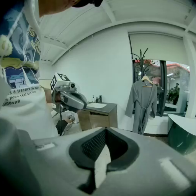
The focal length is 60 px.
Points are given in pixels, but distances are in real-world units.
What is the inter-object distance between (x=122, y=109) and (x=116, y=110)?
13.9cm

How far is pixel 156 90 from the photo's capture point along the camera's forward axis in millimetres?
583

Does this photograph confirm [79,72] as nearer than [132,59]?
No

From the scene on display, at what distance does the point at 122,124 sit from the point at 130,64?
1.323 meters

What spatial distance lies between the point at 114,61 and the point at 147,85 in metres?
0.818

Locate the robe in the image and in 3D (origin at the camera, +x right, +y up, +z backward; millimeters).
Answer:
(142, 104), at (635, -100, -680)

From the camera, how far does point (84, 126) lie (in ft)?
3.850

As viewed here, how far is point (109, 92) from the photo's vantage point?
4.039 feet

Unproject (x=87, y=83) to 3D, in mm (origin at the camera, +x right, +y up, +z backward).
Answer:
(-293, 388, -1512)

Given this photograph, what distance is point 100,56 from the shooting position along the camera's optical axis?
1222 millimetres

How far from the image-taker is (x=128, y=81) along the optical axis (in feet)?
3.261

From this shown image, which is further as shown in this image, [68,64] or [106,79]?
[68,64]

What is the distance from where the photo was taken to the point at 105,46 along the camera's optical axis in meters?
1.112

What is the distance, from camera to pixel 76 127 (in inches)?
59.31

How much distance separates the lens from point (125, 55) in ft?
3.065

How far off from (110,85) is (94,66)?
25.80 inches

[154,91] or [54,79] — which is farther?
[154,91]

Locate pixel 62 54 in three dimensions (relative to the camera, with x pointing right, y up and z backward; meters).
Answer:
(-1.570, 1.853, -1.993)
